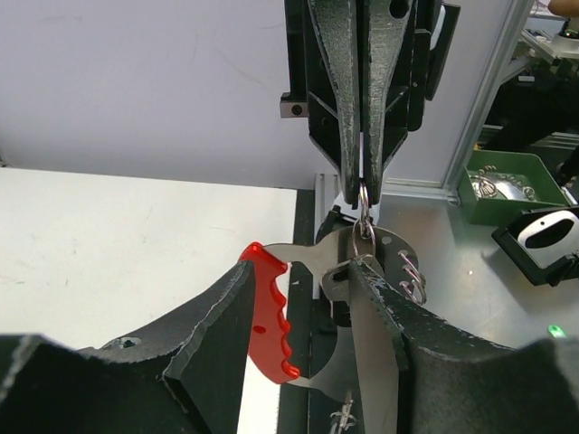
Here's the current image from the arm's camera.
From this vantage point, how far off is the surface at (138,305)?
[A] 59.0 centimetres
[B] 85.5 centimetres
A
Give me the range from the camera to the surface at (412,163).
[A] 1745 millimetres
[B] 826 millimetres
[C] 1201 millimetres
B
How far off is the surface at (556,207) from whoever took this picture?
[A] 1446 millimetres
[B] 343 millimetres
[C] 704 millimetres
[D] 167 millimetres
C
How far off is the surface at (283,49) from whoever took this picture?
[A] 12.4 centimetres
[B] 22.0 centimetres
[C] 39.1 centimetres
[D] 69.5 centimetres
D
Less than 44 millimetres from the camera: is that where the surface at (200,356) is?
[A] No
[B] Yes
A
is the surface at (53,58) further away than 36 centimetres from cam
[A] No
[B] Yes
B
